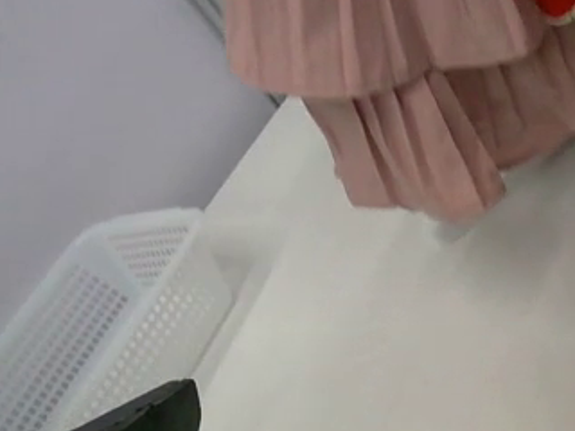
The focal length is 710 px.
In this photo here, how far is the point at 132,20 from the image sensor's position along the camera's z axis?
1.019 m

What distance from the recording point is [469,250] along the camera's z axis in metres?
0.573

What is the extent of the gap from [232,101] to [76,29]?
0.246 metres

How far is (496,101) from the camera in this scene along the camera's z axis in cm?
45.4

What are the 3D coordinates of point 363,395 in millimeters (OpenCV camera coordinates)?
(58, 141, 540)

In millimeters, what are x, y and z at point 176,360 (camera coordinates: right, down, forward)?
(-108, 145, 717)

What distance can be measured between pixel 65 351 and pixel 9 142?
0.258 metres

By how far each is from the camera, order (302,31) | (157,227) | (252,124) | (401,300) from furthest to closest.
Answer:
(252,124) → (157,227) → (401,300) → (302,31)

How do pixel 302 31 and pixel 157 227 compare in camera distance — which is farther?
pixel 157 227

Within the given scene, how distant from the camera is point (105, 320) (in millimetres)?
906

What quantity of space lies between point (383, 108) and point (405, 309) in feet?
0.658

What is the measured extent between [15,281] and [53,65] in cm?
27.0

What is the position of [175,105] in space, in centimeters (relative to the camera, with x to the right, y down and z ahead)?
(-15.5, -15.1, 106.1)

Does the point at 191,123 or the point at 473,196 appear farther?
the point at 191,123

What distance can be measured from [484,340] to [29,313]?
0.561m

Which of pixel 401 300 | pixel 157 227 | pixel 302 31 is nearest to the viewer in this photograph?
pixel 302 31

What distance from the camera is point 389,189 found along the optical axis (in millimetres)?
470

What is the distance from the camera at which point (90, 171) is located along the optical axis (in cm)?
97.9

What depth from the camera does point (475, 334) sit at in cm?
51.0

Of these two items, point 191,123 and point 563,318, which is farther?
point 191,123

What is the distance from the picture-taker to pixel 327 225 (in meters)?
0.732

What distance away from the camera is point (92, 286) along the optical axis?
0.902 metres

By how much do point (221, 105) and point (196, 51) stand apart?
8.3 centimetres
